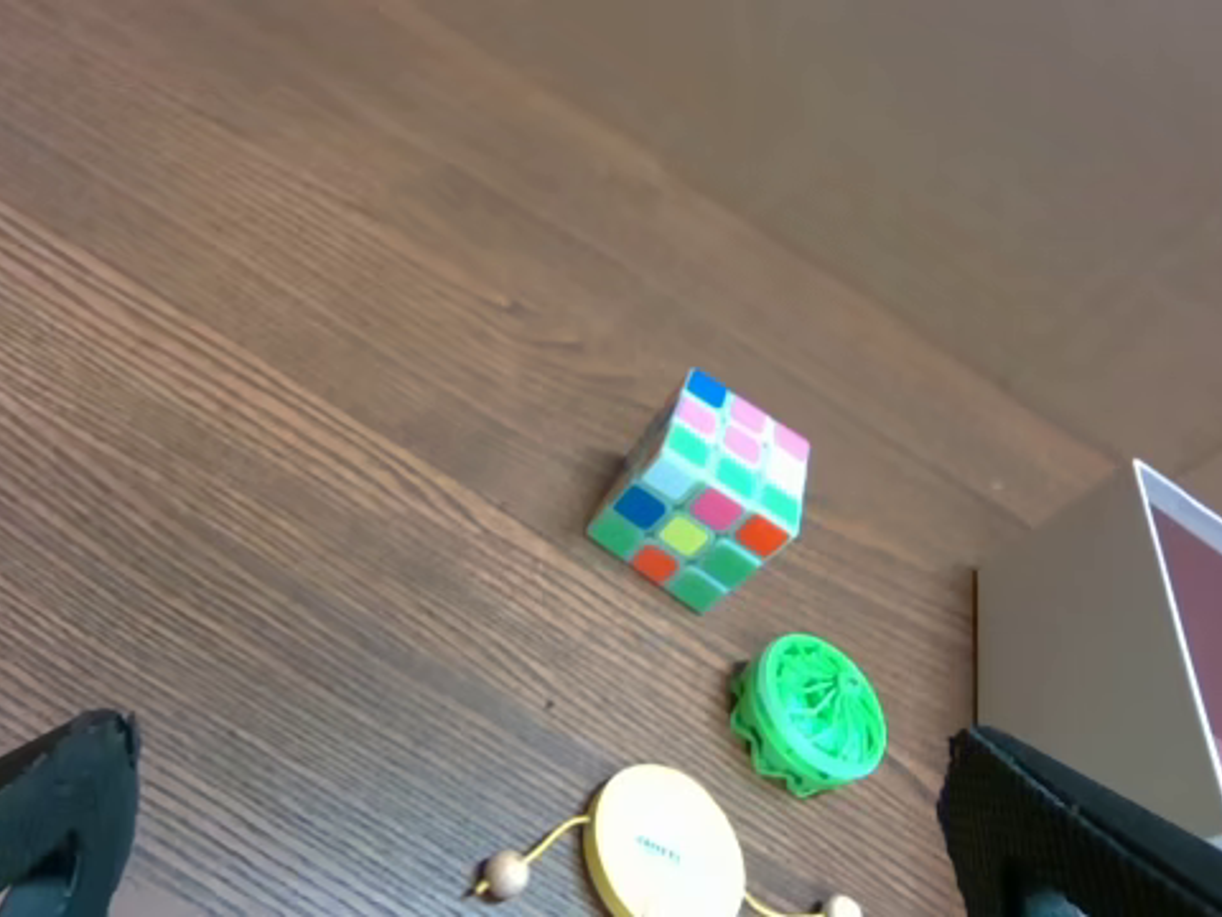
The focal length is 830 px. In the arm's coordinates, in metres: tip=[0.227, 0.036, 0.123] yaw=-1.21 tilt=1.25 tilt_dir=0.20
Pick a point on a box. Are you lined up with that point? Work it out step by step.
Box: at (1167, 650)
Going straight down, the gripper lands: below the image
Error right in the image ≈ 0.261 m
Error up in the image ≈ 0.105 m
Image right, in the arm's axes = (cos(yaw), sin(yaw)) = (cos(-1.21), sin(-1.21)) = (0.353, -0.936)
Image up, in the arm's axes = (-sin(yaw), cos(yaw)) = (0.936, 0.353)
Move = error right × image right + error up × image up = 0.261 × (0.353, -0.936) + 0.105 × (0.936, 0.353) = (0.190, -0.207) m
Target = tip + move = (0.227, 0.036) + (0.190, -0.207) = (0.417, -0.171) m
Length of the move = √(0.190² + (-0.207)²) = 0.281 m
Lined up (within 0.02 m)? 0.281 ≥ 0.02, so no
